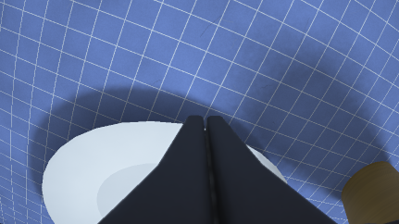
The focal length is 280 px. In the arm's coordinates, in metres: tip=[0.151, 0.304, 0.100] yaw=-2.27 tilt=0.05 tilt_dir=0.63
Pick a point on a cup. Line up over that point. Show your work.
Cup: at (395, 201)
Where the gripper would land: (202, 69)
Offset right in the picture ≈ 0.149 m
Offset up in the picture ≈ -0.075 m
Picture right, in the arm's axes = (cos(yaw), sin(yaw)) = (cos(-2.27), sin(-2.27)) = (-0.644, -0.765)
Picture up, in the arm's axes = (-sin(yaw), cos(yaw)) = (0.765, -0.644)
Move = offset right × picture right + offset up × picture up = 0.149 × (-0.644, -0.765) + (-0.075) × (0.765, -0.644) = (-0.153, -0.066) m
Goal = tip + move = (0.151, 0.304) + (-0.153, -0.066) = (-0.002, 0.238) m
Distance to move = √((-0.153)² + (-0.066)²) = 0.167 m
Lined up before the move (within 0.02 m)? 0.167 ≥ 0.02, so no
